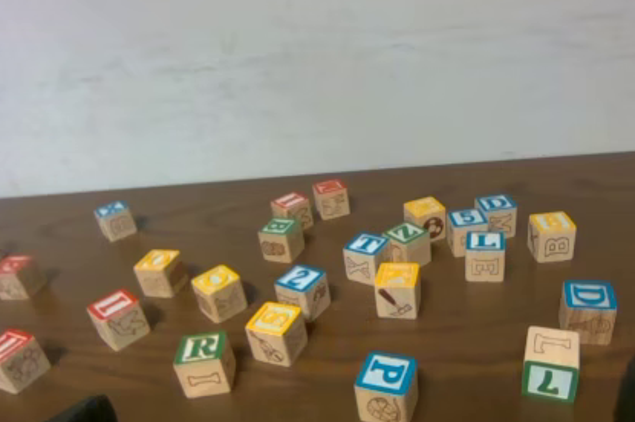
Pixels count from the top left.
How wide does the green-faced cube @ x=204, y=357 measure? Answer in centimeters. Leave out the unit.
3.8

Edge to edge, how wide is the yellow-faced cube @ x=276, y=326? Answer in centimeters. Leave out the unit.
4.3

